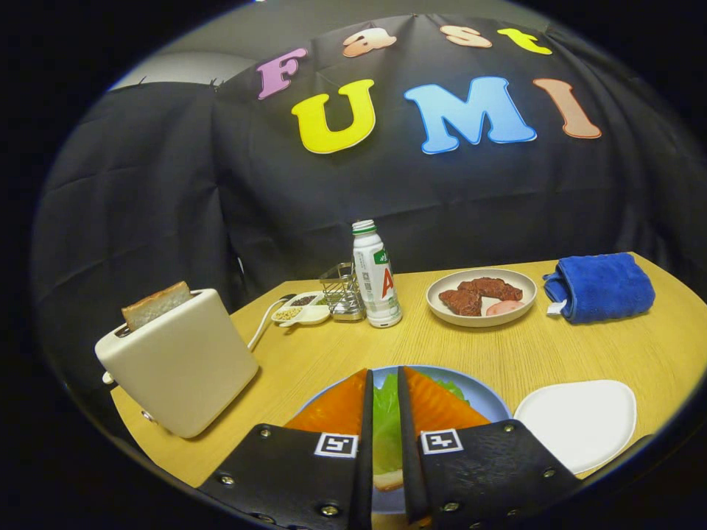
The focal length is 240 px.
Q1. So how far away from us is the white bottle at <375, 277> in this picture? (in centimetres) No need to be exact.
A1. About 38 centimetres from the camera.

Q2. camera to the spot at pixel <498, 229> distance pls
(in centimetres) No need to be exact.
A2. 60 centimetres from the camera.

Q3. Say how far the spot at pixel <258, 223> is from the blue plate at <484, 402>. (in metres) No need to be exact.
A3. Looks like 0.98 metres.

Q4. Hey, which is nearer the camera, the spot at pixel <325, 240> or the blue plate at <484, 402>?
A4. The blue plate at <484, 402>, by the look of it.

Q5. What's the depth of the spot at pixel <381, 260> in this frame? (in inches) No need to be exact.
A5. Somewhere near 15 inches.

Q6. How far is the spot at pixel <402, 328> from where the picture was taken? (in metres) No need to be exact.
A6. It's about 0.39 metres away.

